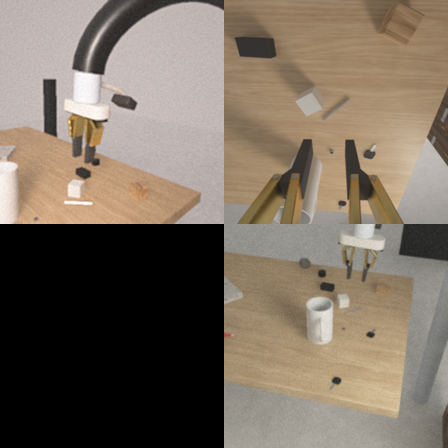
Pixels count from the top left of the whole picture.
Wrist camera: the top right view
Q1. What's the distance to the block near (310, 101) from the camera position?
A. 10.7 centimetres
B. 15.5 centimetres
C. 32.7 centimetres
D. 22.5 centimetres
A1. D

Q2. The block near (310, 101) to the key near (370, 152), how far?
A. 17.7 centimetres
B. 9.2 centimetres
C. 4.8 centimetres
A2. A

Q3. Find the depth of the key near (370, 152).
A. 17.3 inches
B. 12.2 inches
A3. B

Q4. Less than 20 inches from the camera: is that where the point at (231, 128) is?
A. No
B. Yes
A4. B

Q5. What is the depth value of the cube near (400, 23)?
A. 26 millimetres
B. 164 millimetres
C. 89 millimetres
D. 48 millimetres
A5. B

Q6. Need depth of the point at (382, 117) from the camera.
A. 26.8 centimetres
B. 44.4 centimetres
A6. A

